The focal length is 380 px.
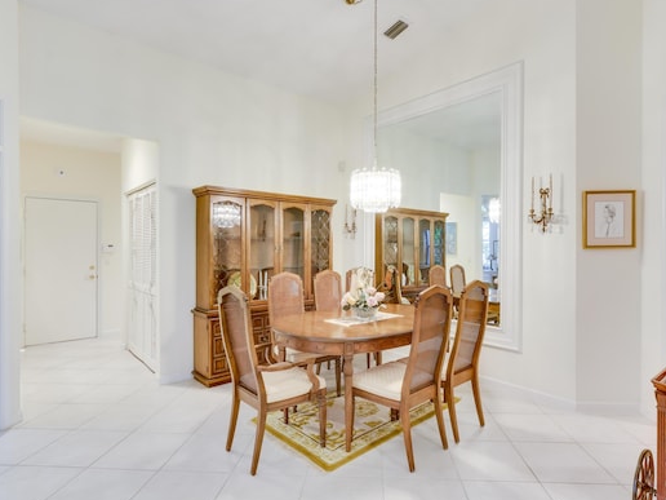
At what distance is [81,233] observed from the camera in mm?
5526

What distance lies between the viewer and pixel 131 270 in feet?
15.5

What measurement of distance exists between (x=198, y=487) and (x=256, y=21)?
3580mm

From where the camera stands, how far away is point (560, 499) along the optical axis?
6.20 feet

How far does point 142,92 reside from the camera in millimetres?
3541

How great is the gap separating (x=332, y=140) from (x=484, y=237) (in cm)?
230

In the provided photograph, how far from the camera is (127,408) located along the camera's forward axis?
3.11 meters

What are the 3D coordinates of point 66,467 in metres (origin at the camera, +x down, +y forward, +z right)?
(1.27, 2.28, -1.56)

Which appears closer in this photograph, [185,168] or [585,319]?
[585,319]

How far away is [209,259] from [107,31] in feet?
7.08

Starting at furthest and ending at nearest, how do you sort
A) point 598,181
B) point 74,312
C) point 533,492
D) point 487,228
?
1. point 74,312
2. point 487,228
3. point 598,181
4. point 533,492

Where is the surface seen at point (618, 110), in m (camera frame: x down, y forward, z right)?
(-1.08, 2.83, 2.22)

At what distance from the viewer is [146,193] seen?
4146 mm

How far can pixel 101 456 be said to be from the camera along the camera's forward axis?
239 centimetres

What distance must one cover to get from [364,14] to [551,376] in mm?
3590

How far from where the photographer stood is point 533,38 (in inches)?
123

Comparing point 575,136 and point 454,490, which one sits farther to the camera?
point 575,136

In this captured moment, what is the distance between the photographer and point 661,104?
2.64 m

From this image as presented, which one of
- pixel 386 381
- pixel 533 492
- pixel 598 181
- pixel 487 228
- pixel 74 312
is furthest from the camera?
pixel 74 312

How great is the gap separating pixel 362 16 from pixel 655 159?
2.72 metres

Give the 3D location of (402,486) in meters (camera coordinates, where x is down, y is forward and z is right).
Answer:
(1.27, 2.03, 0.37)

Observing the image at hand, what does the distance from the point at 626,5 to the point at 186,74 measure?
3.85 m
